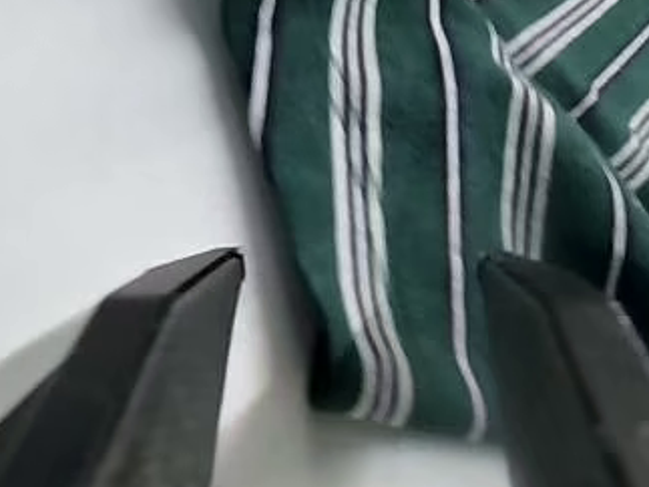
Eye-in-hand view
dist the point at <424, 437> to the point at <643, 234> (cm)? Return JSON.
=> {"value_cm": 7.1}
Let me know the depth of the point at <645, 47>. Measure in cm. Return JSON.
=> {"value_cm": 20.9}
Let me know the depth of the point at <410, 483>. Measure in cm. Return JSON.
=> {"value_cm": 12.2}
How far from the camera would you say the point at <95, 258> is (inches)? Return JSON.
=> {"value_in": 4.0}
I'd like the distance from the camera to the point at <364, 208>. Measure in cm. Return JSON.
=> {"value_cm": 12.4}
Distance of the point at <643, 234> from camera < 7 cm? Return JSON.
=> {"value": false}
